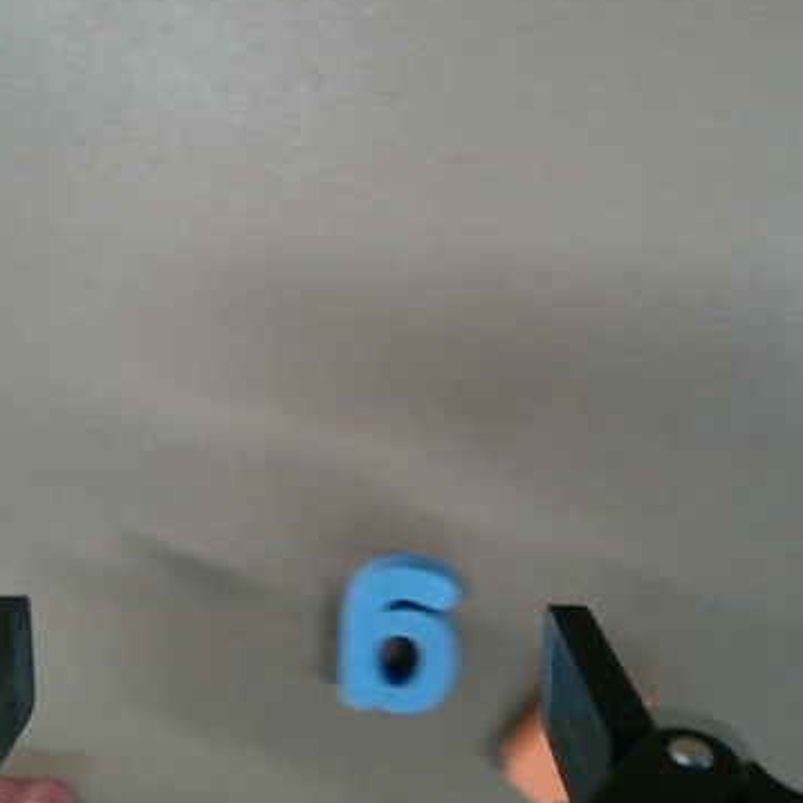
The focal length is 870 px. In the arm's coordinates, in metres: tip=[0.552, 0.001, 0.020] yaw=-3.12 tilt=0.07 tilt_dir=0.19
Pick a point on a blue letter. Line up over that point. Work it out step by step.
Blue letter: pixel (398, 642)
Where the gripper would land: (305, 587)
Error right in the image ≈ 0.020 m
Error up in the image ≈ -0.011 m
Image right, in the arm's axes = (cos(yaw), sin(yaw)) = (cos(-3.12), sin(-3.12)) = (-1.000, -0.022)
Image up, in the arm's axes = (-sin(yaw), cos(yaw)) = (0.022, -1.000)
Move = error right × image right + error up × image up = 0.020 × (-1.000, -0.022) + (-0.011) × (0.022, -1.000) = (-0.020, 0.011) m
New position = tip + move = (0.552, 0.001) + (-0.020, 0.011) = (0.532, 0.012) m
Distance to move = √((-0.020)² + 0.011²) = 0.023 m
Lined up to begin with (within 0.02 m)? 0.023 ≥ 0.02, so no
